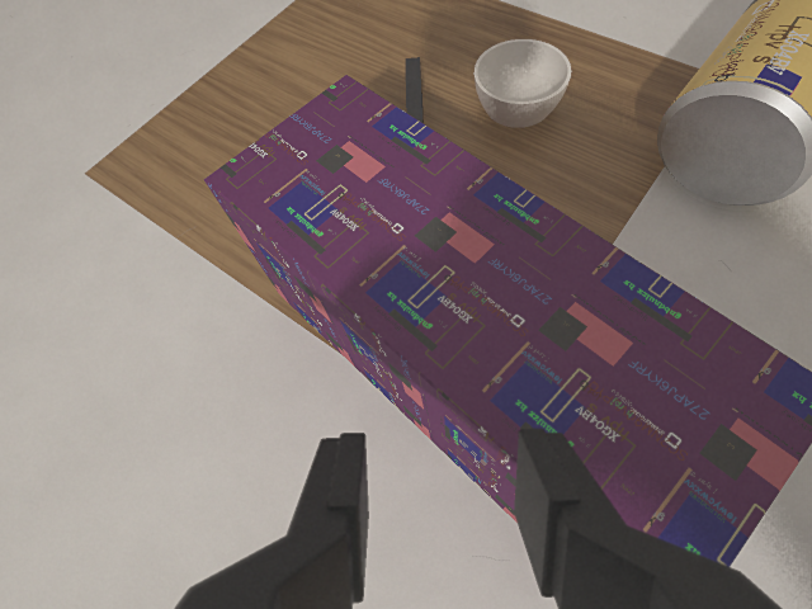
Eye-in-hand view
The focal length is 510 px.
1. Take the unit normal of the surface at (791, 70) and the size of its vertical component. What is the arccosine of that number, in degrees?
Approx. 5°
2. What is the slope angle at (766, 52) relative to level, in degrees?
Approx. 16°
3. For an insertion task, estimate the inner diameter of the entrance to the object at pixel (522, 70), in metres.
Approx. 0.05 m
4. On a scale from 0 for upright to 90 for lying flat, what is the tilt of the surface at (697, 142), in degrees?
Approx. 0°
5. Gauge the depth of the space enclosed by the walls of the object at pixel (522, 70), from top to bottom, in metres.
Approx. 0.02 m
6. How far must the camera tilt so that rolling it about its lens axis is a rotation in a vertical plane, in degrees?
Approx. 62°
